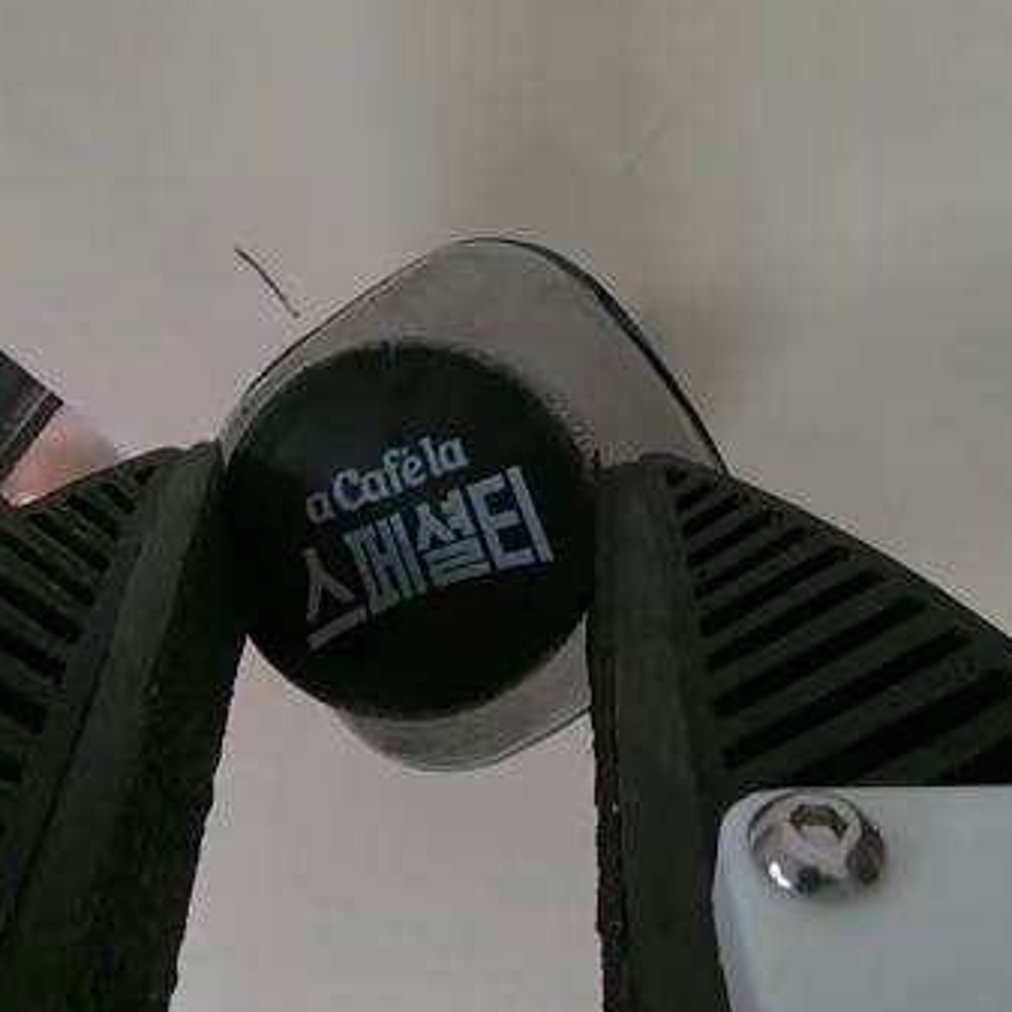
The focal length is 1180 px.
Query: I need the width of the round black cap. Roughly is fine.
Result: That'd be about 3 centimeters.
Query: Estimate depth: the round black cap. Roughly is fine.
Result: It's roughly 11 centimeters from the lens.
